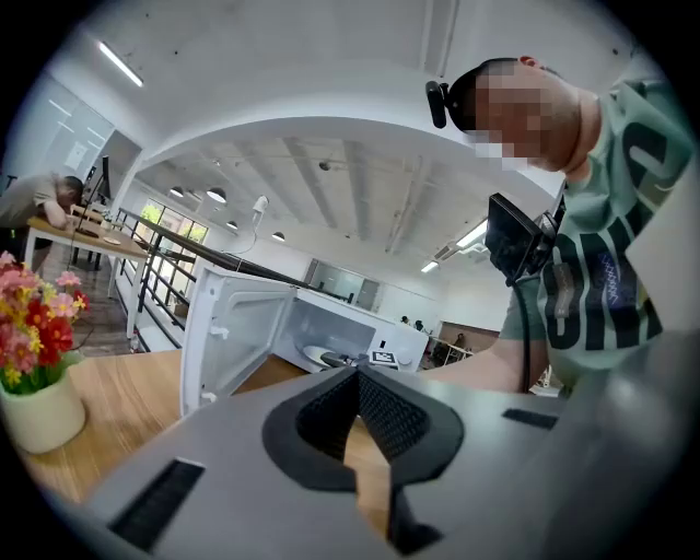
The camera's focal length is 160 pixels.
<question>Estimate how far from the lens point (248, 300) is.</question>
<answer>0.25 m</answer>
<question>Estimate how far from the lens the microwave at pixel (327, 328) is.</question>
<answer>0.75 m</answer>
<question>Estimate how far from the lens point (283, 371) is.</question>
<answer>0.45 m</answer>
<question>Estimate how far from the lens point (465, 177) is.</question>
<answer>2.16 m</answer>
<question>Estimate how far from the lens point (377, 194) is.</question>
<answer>3.71 m</answer>
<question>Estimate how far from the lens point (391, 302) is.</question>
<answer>5.95 m</answer>
